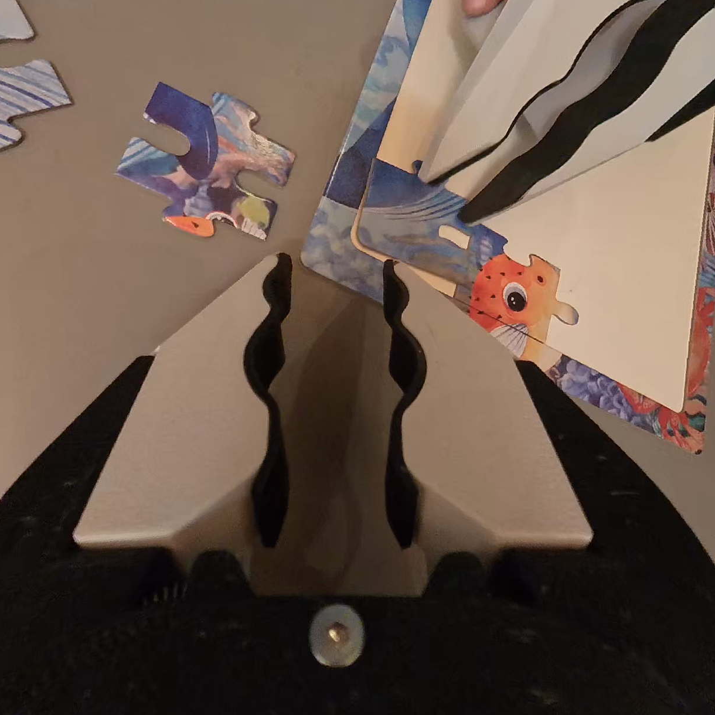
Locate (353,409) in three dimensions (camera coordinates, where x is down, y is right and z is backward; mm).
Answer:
(16, -1, -159)

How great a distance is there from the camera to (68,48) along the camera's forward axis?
0.412 feet

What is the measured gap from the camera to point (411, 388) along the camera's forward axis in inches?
3.84

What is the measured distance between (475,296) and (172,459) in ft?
0.451

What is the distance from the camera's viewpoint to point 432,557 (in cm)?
8.0

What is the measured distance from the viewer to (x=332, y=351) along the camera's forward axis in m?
0.156

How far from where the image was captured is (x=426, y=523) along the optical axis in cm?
7.5

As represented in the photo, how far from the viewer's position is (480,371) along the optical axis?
9.4 centimetres

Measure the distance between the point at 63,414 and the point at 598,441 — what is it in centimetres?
12.3

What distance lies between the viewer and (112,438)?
0.256 ft

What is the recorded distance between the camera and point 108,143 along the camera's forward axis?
12.9 cm

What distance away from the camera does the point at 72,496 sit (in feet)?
0.228

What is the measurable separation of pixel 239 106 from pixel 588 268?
163mm

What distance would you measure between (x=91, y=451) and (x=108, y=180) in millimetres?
89

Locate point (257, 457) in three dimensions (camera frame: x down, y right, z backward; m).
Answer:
(0.015, -0.016, -0.076)

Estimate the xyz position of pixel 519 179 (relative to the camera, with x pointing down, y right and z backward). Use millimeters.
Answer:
(-63, 56, -160)
